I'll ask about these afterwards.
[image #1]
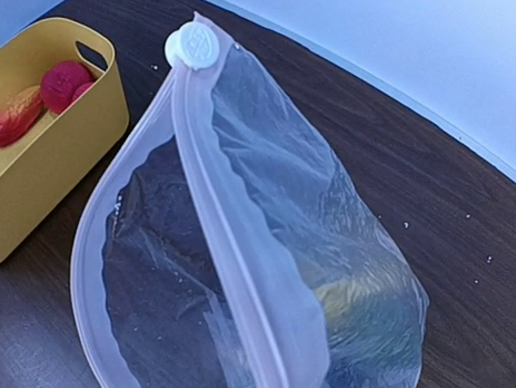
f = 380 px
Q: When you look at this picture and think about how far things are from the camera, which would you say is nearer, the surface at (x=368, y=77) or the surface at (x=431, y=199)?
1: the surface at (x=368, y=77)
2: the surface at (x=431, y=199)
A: 2
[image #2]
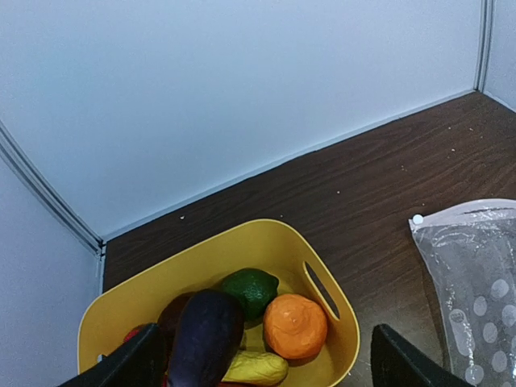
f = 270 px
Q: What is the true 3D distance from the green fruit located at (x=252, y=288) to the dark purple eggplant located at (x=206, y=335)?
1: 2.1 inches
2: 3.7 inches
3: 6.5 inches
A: 2
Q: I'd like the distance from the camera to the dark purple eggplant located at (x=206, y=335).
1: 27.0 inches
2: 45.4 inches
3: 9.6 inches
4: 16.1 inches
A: 3
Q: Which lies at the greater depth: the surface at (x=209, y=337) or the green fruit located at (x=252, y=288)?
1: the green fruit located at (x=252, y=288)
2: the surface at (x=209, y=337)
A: 1
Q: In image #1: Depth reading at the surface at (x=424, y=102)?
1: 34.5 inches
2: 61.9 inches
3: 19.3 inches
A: 3
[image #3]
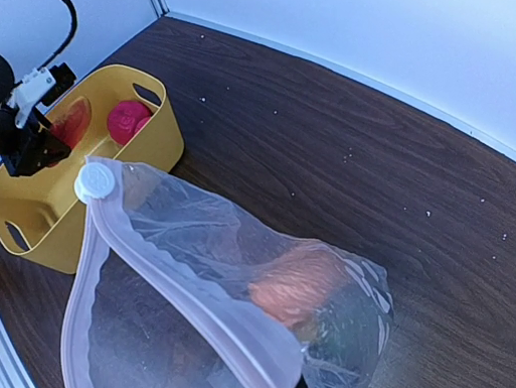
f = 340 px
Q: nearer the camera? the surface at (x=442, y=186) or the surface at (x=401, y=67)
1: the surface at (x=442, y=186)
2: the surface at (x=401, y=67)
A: 1
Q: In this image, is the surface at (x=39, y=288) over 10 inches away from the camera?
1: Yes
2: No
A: 1
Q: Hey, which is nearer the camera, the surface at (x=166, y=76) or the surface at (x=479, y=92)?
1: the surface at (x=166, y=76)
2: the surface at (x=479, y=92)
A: 2
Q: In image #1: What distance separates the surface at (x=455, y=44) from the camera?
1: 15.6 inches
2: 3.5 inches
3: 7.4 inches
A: 1
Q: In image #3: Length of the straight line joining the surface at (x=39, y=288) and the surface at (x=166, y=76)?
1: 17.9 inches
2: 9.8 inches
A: 1
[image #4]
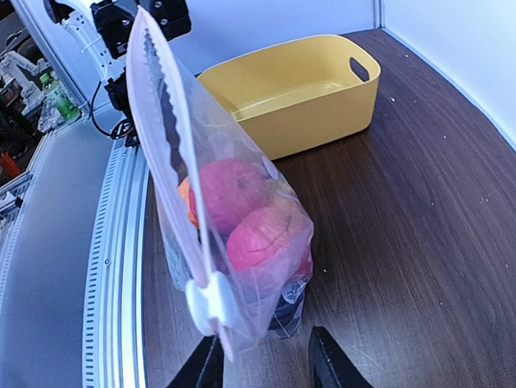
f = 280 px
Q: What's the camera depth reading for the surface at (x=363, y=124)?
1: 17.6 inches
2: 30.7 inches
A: 1
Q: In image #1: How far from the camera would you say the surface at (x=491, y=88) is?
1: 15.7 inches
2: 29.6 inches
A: 1
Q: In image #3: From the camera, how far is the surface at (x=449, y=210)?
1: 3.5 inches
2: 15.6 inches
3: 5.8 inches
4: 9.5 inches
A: 2
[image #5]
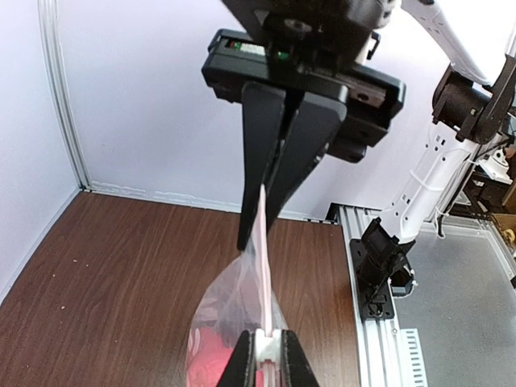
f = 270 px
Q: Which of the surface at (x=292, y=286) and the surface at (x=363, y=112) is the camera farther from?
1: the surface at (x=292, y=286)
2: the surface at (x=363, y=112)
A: 1
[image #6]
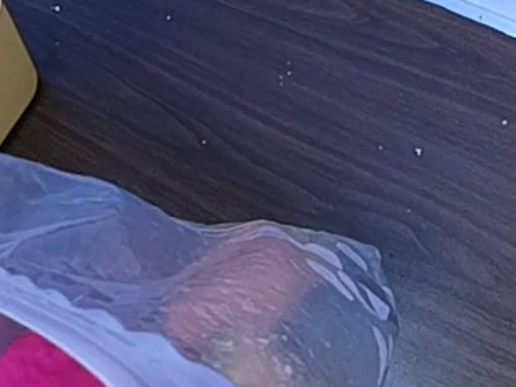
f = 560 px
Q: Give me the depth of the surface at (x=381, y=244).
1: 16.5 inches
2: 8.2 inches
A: 1
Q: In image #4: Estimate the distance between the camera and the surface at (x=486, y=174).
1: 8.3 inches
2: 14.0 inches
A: 2
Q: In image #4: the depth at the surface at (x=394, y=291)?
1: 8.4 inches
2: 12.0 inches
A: 2
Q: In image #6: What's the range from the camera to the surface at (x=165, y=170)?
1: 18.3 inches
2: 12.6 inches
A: 1
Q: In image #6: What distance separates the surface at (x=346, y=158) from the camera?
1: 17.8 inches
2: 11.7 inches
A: 1
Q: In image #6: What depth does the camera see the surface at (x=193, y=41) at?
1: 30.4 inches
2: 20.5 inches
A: 2
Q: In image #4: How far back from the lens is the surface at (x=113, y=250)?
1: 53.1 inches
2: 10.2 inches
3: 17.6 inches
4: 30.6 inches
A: 3
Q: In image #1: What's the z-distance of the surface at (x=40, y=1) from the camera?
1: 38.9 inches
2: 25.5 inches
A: 2
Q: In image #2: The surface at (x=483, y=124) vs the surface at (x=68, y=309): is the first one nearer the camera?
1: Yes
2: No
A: 2
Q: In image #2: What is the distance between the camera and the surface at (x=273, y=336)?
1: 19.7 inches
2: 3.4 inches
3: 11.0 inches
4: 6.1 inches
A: 3
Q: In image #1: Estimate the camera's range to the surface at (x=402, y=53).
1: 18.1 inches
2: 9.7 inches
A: 1
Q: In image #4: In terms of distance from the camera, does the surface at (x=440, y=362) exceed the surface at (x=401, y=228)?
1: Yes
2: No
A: 2
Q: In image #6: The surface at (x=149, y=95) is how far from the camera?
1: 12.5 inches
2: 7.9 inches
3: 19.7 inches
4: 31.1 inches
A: 3
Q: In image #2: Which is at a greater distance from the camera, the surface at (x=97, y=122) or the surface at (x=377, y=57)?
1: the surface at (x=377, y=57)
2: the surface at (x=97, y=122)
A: 1
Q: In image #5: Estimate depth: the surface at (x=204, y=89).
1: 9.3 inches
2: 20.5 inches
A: 2
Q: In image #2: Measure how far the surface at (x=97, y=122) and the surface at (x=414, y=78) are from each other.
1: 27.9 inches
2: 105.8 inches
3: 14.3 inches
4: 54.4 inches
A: 1
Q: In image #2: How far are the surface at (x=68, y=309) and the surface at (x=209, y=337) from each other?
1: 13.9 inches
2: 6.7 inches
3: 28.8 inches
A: 1
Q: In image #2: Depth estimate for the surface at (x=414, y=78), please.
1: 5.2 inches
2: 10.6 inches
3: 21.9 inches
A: 3
